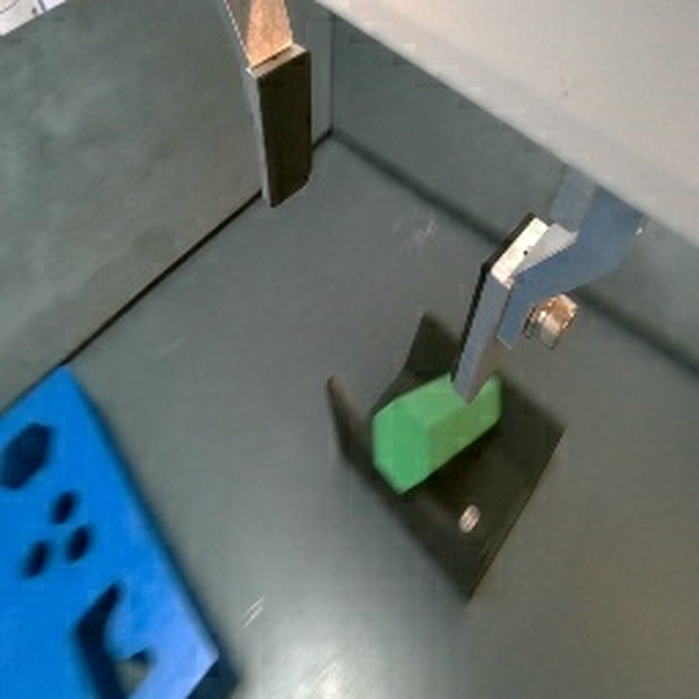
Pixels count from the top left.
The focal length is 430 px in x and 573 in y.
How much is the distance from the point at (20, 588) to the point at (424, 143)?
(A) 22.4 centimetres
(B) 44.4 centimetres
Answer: (B)
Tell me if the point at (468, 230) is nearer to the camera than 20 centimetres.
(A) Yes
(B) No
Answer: (B)
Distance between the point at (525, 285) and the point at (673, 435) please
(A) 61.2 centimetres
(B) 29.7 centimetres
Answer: (B)
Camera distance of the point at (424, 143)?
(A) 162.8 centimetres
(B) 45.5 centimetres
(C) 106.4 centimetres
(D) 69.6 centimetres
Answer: (B)
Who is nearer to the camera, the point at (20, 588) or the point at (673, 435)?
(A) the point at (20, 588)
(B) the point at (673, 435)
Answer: (A)
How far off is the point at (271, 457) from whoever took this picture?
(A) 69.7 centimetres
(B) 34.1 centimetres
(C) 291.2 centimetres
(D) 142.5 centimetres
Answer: (B)
